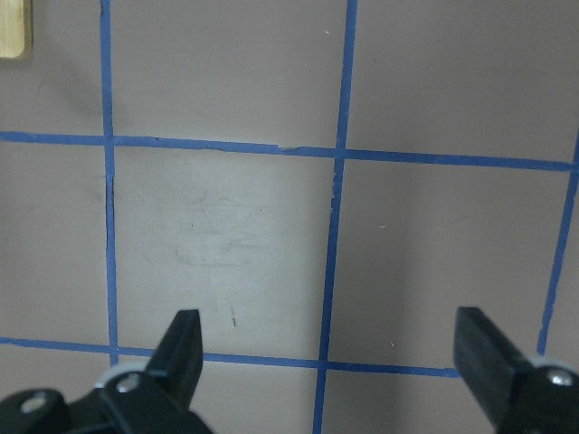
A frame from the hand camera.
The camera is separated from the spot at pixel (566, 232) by 0.440 m.
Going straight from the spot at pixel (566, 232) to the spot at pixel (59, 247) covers 0.540 m.
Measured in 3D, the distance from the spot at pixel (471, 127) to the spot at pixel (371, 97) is 0.105 m.
